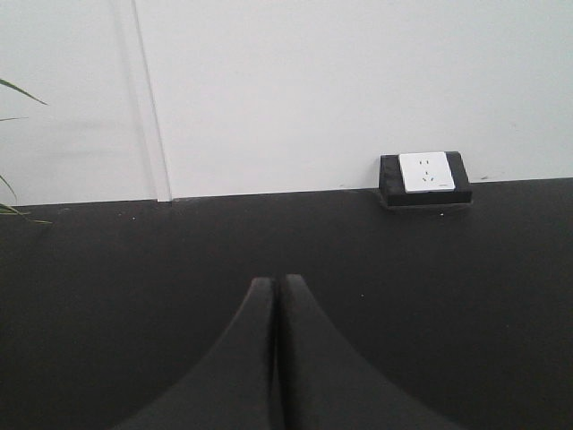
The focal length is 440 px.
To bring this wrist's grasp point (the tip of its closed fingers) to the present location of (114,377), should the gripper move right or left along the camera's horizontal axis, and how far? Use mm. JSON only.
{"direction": "left", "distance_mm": 170}

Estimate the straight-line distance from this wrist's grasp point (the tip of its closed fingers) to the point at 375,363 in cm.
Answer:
38.4

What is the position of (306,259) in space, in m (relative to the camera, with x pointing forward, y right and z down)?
(0.652, 0.045, 0.096)

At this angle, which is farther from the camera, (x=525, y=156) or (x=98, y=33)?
(x=525, y=156)

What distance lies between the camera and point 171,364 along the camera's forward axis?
0.479 m

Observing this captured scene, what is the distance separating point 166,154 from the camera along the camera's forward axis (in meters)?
0.857

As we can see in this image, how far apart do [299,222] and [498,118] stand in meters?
0.416

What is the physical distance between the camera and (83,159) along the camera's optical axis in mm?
865

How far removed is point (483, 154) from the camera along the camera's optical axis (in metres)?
0.845

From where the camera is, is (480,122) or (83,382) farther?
(480,122)

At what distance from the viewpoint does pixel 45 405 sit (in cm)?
43.8

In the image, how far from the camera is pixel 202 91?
807 millimetres

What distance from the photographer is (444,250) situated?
650 millimetres

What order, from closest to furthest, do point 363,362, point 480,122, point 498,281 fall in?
point 363,362 → point 498,281 → point 480,122

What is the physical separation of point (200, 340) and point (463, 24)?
0.652 metres

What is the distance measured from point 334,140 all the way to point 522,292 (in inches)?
16.34

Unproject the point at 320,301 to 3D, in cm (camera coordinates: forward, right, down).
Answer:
(56.0, 5.5, 13.5)

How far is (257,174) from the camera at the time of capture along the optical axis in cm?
87.2

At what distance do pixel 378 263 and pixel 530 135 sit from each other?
1.435 ft

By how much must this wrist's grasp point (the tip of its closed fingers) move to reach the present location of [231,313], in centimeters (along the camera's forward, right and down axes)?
(43.1, -5.6, 11.8)

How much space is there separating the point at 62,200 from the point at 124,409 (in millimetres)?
588

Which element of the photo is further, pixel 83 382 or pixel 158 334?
pixel 158 334

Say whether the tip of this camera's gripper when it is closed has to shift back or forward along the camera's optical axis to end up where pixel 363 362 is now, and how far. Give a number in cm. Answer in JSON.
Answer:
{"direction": "back", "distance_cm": 4.4}

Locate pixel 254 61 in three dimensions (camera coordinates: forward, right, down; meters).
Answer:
(0.783, -0.038, -0.236)

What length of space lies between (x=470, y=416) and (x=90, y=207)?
2.434 ft

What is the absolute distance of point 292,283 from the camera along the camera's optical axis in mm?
114

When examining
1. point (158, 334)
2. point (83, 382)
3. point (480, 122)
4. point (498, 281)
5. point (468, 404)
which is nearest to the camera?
point (468, 404)
